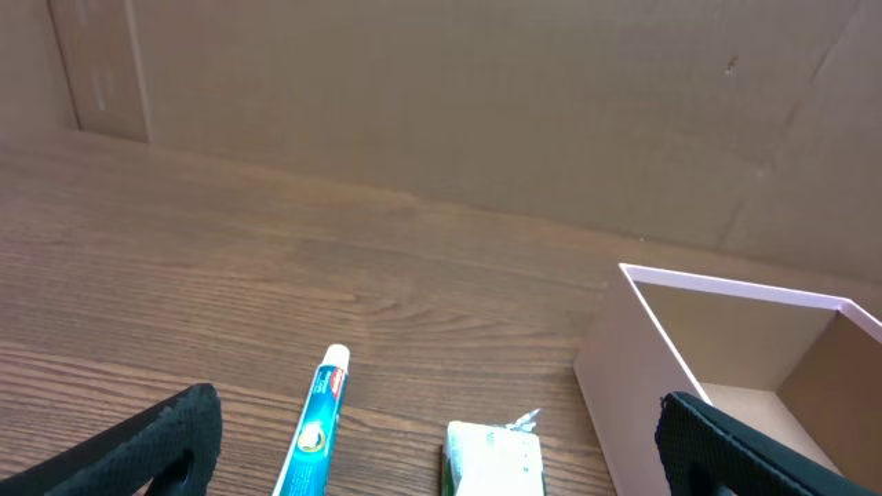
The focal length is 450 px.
Operator: What move in the plane normal to the approach direction makes the tool tip face the green-white packet at (489, 462) head-on (centimeters)? Just the number. Use signs: + is left and down.
Robot: [-2.7, 14.3]
Operator: What's the depth to the toothpaste tube at (317, 422) (centimeters)? Just the number.
Robot: 26.1
Operator: Which direction along the image's vertical axis must the gripper shift to point at the toothpaste tube at (317, 422)?
Robot: down
Operator: What left-right shift would put the TCP in line with the toothpaste tube at (317, 422) (centimeters)? Just the number. Positive means left.
Robot: 7.3
Operator: Distance from the jaw tips to the green-white packet at (489, 462) along the approach axis (centimeters)? Just the number.
Robot: 10.0
